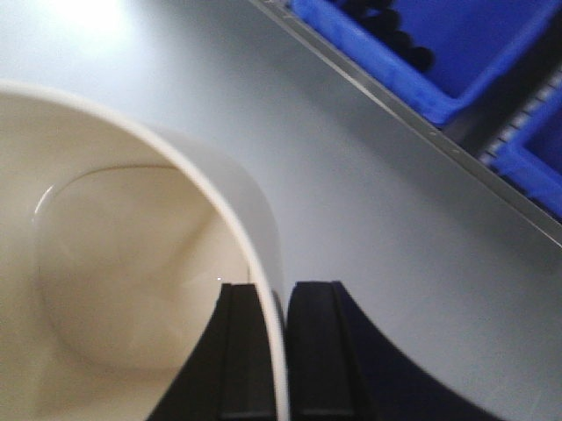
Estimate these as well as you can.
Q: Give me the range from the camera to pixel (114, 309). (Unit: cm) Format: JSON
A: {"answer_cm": 17.1}
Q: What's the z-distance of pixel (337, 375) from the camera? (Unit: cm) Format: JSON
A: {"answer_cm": 7.8}
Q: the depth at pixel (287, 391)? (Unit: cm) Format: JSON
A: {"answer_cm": 7.9}
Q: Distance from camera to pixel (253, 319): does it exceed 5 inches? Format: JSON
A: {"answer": false}
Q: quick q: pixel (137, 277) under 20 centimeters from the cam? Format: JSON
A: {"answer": true}
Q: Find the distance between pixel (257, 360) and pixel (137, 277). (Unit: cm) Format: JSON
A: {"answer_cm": 10.5}
